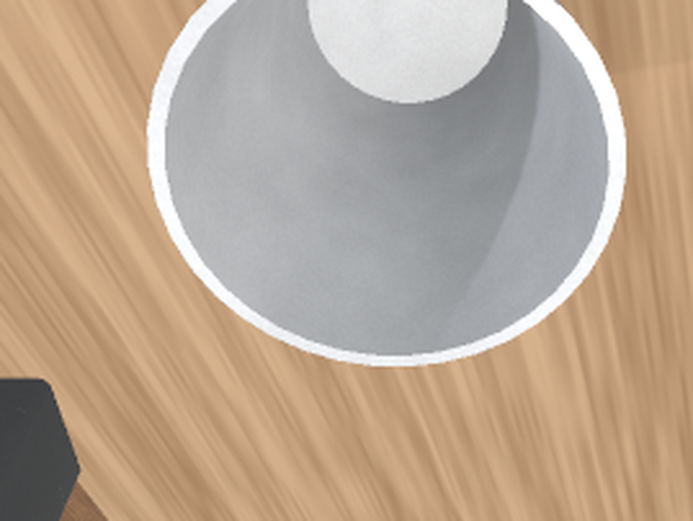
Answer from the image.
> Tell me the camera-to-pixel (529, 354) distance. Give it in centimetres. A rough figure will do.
In this image, the depth of pixel (529, 354) is roughly 31 cm.
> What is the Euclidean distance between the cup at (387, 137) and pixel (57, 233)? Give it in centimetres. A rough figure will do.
The segment joining the cup at (387, 137) and pixel (57, 233) has a length of 13 cm.
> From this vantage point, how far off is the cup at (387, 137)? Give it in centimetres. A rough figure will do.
Seen from the camera, the cup at (387, 137) lies at a depth of 24 cm.
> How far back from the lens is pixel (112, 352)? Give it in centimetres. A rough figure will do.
The camera is separated from pixel (112, 352) by 33 cm.
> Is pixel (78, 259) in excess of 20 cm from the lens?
yes
